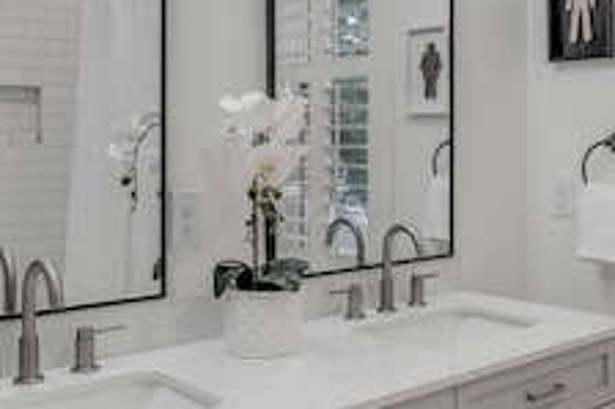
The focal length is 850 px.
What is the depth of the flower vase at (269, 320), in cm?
170.0
